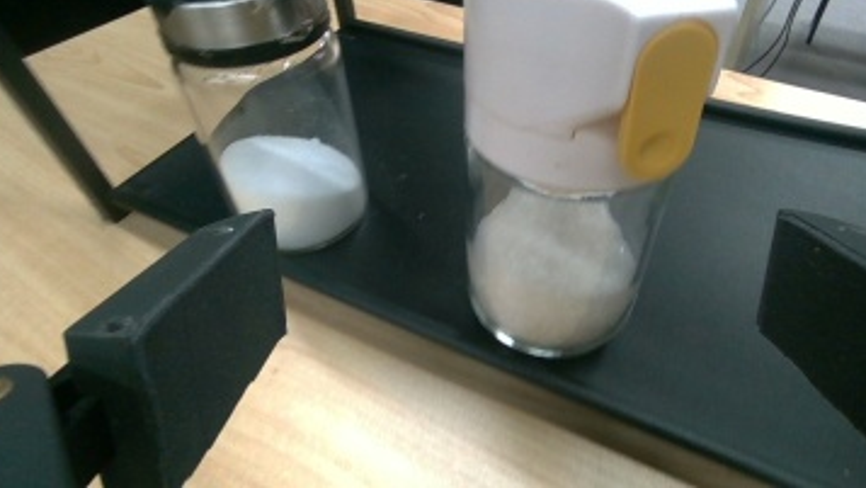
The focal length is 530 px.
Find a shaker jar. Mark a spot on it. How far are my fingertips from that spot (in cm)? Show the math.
Where the fingertips would meet: pixel (518, 226), depth ≈ 11.2 cm
Shaker jar: pixel (236, 3), depth ≈ 15.4 cm
Forward = object depth - fingertip depth = 15.4 - 11.2 = 4.2 cm
Right of the fingertips ≈ -7.9 cm
Down from the fingertips ≈ -6.3 cm
Total distance = √(forward² + right² + down²) = √(4.2² + (-7.9)² + (-6.3)²) = 10.9 cm
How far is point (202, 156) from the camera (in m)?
0.273
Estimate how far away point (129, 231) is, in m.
0.249
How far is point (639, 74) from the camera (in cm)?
9.1
